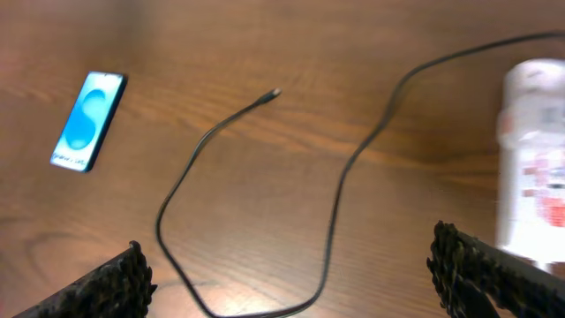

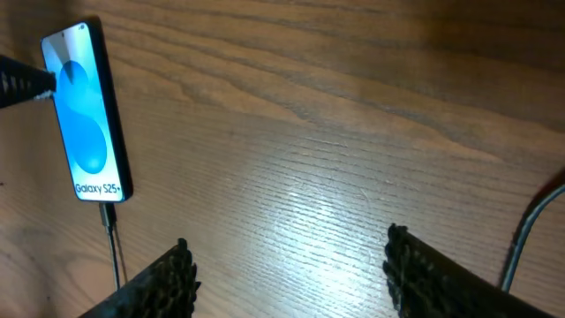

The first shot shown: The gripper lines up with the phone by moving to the left.
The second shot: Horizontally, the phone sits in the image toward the left.
